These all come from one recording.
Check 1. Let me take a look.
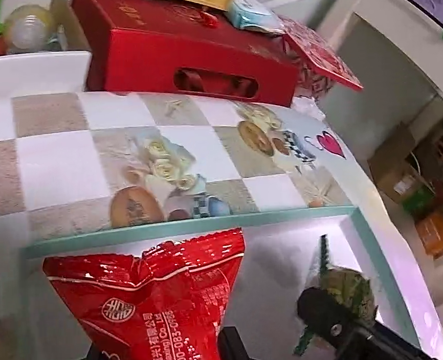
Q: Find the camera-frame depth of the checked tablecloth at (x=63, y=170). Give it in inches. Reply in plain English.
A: That's 8.2 in.
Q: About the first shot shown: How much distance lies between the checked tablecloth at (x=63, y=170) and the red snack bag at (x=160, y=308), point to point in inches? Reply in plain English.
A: Looks like 6.3 in.
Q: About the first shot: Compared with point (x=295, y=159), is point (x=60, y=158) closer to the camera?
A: Yes
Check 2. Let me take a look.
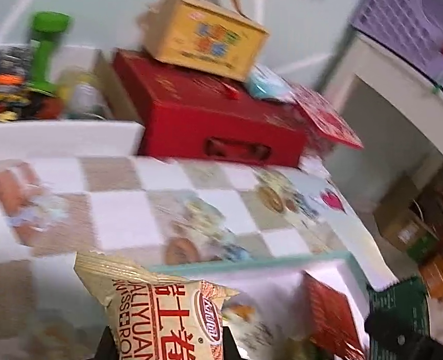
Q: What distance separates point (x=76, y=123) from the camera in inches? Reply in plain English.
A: Roughly 12.6 in.
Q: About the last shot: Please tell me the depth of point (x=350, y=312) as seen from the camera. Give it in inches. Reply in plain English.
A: The camera is 11.3 in from point (x=350, y=312).
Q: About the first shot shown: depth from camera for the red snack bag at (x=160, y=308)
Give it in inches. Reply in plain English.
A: Estimated at 3.5 in.
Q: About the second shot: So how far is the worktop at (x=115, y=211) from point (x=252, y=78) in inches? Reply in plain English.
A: It's about 17.9 in.
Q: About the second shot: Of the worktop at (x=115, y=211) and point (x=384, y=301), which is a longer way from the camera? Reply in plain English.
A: The worktop at (x=115, y=211).
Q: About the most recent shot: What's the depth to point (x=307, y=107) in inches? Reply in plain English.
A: 26.1 in, roughly.
